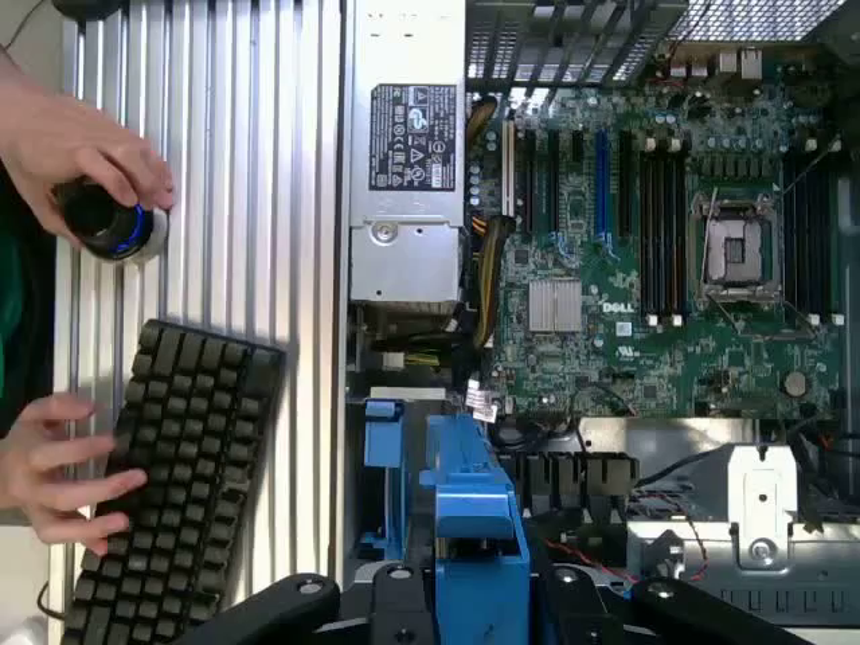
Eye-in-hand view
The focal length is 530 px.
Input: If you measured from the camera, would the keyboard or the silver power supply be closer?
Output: Closer: the silver power supply
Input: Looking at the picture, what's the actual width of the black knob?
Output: I'd say 4.8 centimeters.
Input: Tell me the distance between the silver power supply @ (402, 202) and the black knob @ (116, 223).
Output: Looks like 27.3 centimeters.
